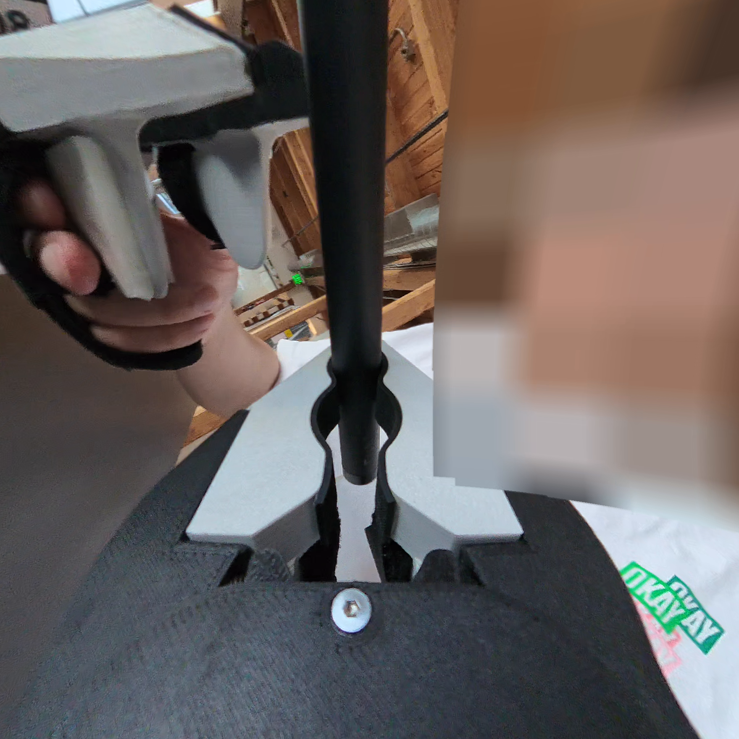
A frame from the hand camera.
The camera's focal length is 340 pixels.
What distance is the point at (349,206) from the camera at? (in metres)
approximately 0.075 metres
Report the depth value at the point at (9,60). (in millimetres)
approximately 64 millimetres
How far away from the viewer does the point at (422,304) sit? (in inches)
approximately 115.6 inches
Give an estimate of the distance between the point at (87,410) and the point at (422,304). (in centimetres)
approximately 283.8 centimetres
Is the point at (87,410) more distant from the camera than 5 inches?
yep
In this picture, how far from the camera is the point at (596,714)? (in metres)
approximately 0.041 metres
